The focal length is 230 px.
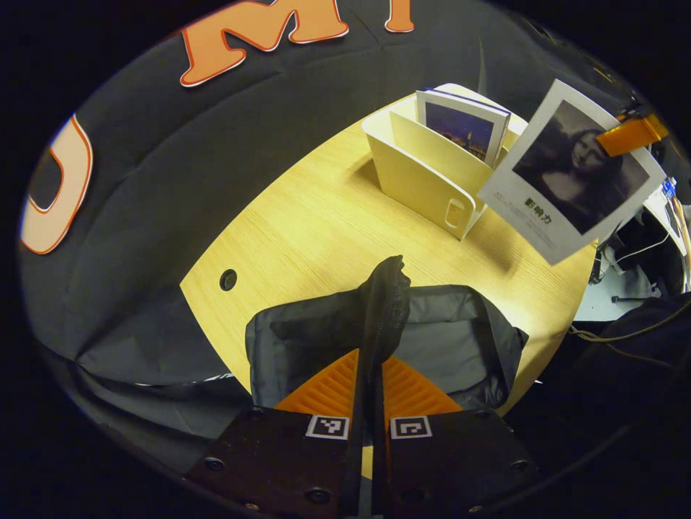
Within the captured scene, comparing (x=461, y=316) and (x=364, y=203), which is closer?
(x=461, y=316)

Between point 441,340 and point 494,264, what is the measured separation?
0.19 meters

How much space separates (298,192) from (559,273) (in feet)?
2.07

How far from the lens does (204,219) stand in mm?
477

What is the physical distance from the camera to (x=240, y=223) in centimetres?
55.1

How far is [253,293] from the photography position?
1.508 feet

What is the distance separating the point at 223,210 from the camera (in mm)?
508

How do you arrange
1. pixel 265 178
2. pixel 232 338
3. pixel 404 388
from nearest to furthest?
1. pixel 404 388
2. pixel 232 338
3. pixel 265 178

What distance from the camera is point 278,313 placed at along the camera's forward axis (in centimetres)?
36.1

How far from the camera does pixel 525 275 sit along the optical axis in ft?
1.09

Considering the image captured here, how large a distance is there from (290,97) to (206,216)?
0.37 m

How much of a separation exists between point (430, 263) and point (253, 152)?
0.47 meters

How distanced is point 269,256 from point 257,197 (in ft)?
0.70

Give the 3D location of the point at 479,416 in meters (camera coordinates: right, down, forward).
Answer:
(0.048, 0.066, 0.055)

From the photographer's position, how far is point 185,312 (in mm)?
581

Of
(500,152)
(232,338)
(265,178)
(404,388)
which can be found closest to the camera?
(404,388)

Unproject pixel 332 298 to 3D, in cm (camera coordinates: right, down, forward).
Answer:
(-2.2, 7.3, 38.0)

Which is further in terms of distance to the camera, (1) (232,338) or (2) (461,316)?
(1) (232,338)

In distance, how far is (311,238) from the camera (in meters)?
0.47

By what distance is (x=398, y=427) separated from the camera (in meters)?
0.06

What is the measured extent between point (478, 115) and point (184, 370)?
1084mm

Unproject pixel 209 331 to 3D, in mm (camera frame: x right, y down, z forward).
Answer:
(-330, 191, 459)

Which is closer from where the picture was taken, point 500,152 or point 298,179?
point 500,152
